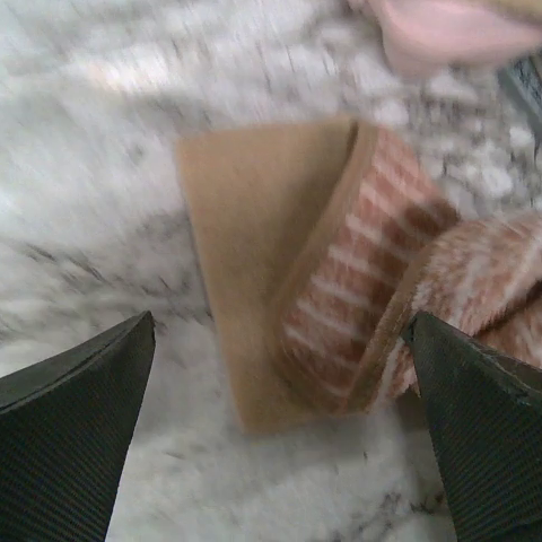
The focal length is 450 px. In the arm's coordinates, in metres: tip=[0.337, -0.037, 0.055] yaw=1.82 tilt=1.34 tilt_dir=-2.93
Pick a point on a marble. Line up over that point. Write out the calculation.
Marble: at (59, 101)
Where the gripper would land: (261, 361)
Offset right in the image ≈ -0.113 m
Offset up in the image ≈ 0.136 m
Image right, in the arm's axes = (cos(yaw), sin(yaw)) = (cos(1.82), sin(1.82)) = (-0.247, 0.969)
Image up, in the arm's axes = (-sin(yaw), cos(yaw)) = (-0.969, -0.247)
Move = offset right × image right + offset up × image up = -0.113 × (-0.247, 0.969) + 0.136 × (-0.969, -0.247) = (-0.104, -0.143) m
Goal = tip + move = (0.337, -0.037) + (-0.104, -0.143) = (0.233, -0.180) m
Distance to move = √((-0.104)² + (-0.143)²) = 0.177 m
Lined up before the move (within 0.02 m)? 0.177 ≥ 0.02, so no
